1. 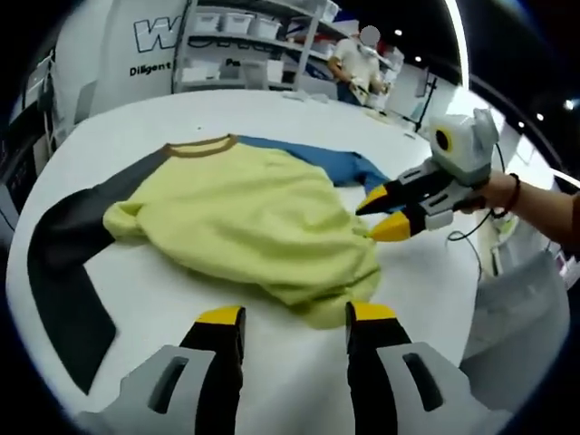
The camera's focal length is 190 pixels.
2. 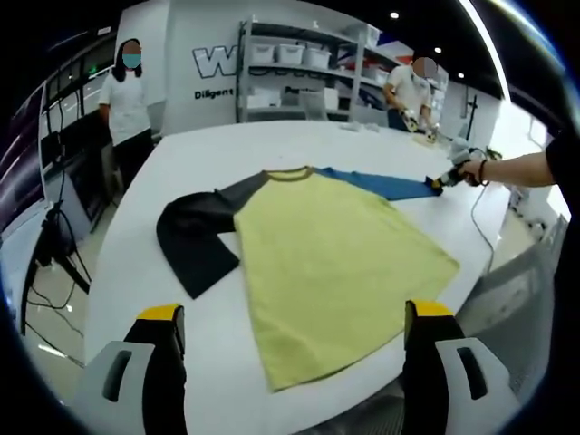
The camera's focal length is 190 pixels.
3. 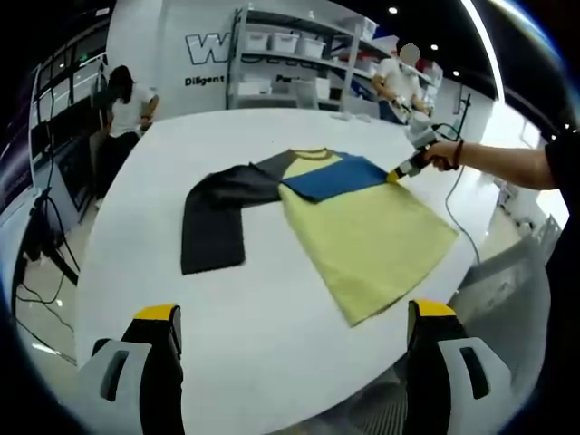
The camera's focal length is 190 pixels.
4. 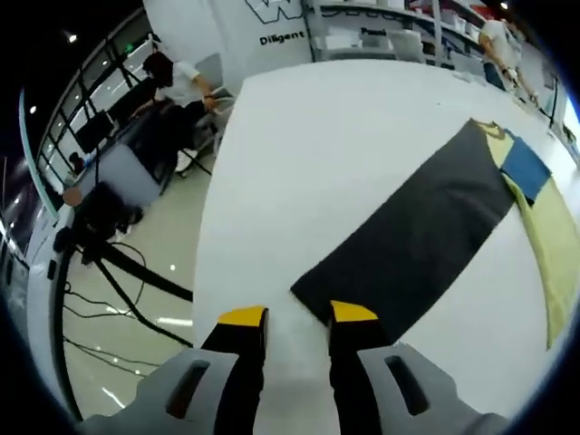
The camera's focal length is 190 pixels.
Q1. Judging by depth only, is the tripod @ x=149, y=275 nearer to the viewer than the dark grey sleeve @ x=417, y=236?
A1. no

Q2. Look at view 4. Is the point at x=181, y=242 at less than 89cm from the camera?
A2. no

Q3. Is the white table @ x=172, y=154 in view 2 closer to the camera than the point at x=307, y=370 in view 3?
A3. no

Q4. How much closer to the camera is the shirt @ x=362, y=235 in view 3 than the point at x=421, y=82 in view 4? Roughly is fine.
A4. 10cm

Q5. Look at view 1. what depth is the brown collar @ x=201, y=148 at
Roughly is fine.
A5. approx. 28cm

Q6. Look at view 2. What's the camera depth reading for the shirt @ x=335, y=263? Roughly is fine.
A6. approx. 27cm

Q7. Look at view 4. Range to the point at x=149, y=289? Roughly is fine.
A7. approx. 105cm

